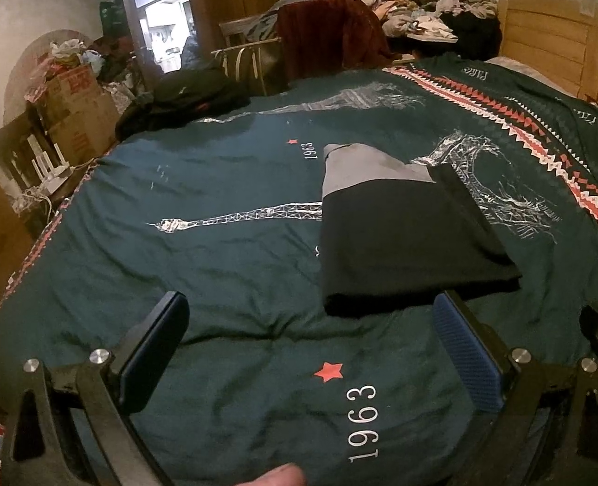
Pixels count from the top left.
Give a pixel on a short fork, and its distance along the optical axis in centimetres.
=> I don't see a short fork.
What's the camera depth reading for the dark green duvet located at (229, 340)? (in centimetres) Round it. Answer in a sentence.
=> The scene depth at the dark green duvet located at (229, 340) is 32cm.
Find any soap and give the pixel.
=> I can't find the soap in this picture.
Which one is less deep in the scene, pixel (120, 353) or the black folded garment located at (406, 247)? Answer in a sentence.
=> Of the black folded garment located at (406, 247) and pixel (120, 353), the one nearer the lens is pixel (120, 353).
